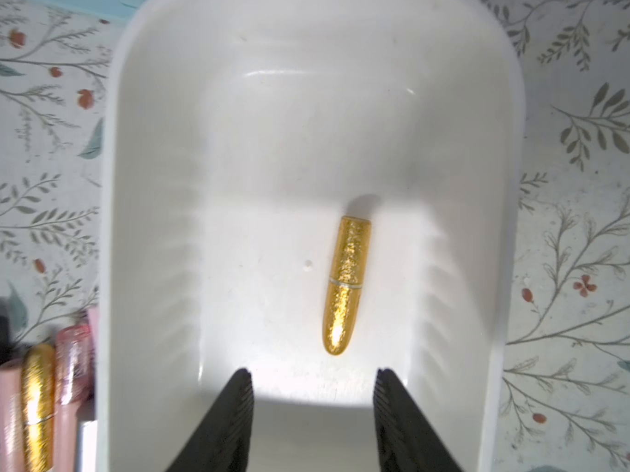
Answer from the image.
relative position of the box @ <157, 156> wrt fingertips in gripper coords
3.1 in to the left, 1.7 in up, 3.3 in forward

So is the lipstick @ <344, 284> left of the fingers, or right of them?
right

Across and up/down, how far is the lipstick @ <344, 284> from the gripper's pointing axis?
0.5 in to the right, 1.0 in down

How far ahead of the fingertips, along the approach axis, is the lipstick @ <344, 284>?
about 3.0 in

